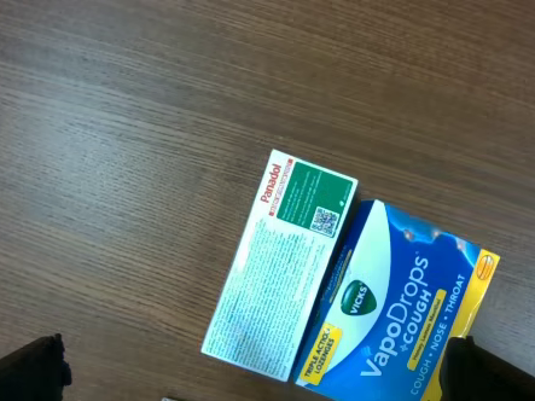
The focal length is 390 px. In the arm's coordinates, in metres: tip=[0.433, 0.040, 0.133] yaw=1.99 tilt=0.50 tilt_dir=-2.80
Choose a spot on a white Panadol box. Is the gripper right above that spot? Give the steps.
White Panadol box: at (279, 261)
Spot straight below the gripper: (242, 289)
Offset right in the image ≈ 0.020 m
Offset up in the image ≈ 0.015 m
Image right, in the arm's axes = (cos(yaw), sin(yaw)) = (cos(1.99), sin(1.99)) = (-0.407, 0.913)
Image up, in the arm's axes = (-sin(yaw), cos(yaw)) = (-0.913, -0.407)
Move = offset right × image right + offset up × image up = 0.020 × (-0.407, 0.913) + 0.015 × (-0.913, -0.407) = (-0.022, 0.012) m
Target = tip + move = (0.433, 0.040) + (-0.022, 0.012) = (0.411, 0.052) m
Length of the move = √((-0.022)² + 0.012²) = 0.025 m
Lined up (within 0.02 m)? 0.025 ≥ 0.02, so no
